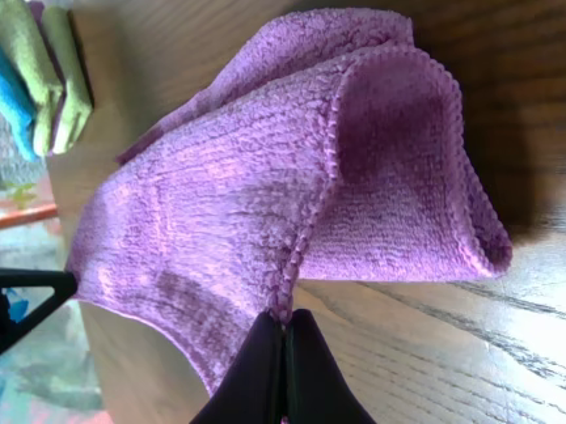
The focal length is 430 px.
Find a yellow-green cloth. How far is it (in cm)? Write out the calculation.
Location: (77, 109)
Edges: (62, 8), (73, 141)
Apparent size = √((73 - 62)² + (141 - 8)²) = 133 px
Actual size ≈ 15.4 cm
Depth = focal length × actual size / apparent size = 430 × 15.4 / 133 = 49.8 cm
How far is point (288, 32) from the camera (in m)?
0.157
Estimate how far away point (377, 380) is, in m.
0.177
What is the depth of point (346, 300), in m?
0.183
